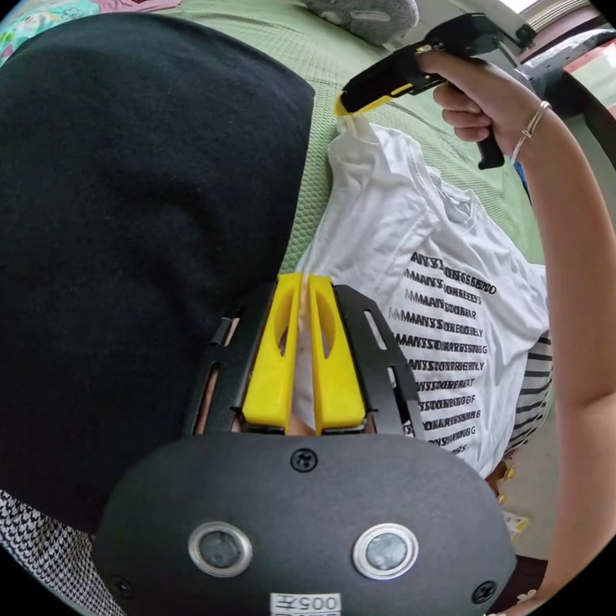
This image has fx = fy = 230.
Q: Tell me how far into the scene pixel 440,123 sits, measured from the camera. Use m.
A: 0.553 meters
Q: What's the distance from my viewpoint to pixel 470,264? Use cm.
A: 40.9 centimeters
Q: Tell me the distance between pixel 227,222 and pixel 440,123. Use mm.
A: 907 millimeters
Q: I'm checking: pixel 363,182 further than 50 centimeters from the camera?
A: No
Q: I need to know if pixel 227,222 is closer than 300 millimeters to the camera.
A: Yes
